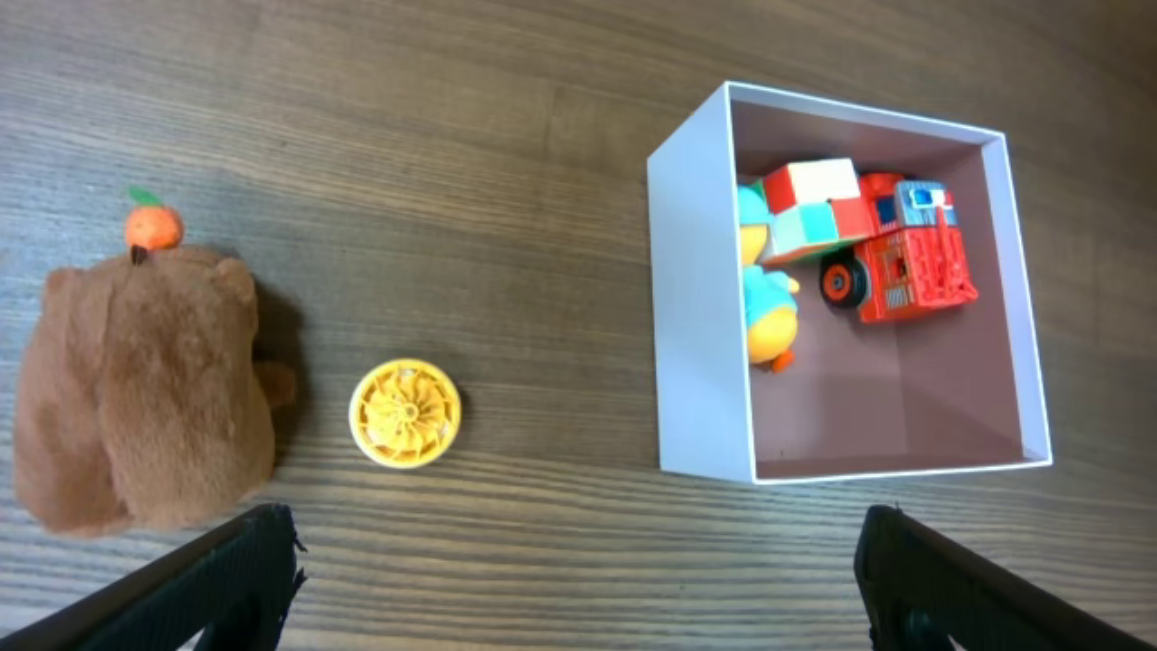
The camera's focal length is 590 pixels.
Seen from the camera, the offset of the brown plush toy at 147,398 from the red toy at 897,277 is 13.0 inches left, 2.1 inches down and 5.8 inches back.
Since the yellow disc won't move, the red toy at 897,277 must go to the left in the image to meet it.
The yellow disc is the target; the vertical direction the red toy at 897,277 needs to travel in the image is down.
